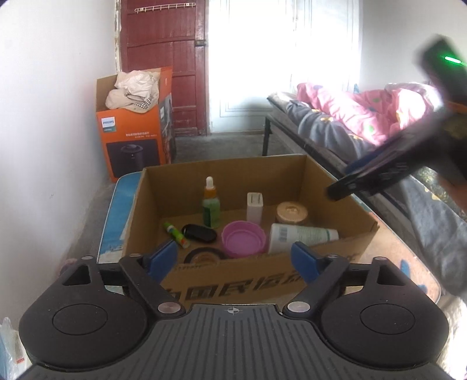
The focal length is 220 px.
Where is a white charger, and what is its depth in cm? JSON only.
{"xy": [254, 206], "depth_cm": 36.5}
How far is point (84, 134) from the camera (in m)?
1.05
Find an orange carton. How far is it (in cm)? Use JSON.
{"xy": [133, 140], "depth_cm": 119.0}
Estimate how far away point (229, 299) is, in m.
0.24
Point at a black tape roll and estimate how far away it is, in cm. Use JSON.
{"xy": [206, 256], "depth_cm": 31.8}
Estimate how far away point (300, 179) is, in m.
0.42
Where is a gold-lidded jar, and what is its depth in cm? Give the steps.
Position in the image: (292, 212)
Edges: (275, 212), (308, 213)
Size in the image = sqrt((308 - 275)^2 + (213 - 212)^2) = 33 px
True size ≈ 5.6 cm
Distance = focal length * true size / size in the image = 220 * 5.6 / 33 = 37.3 cm
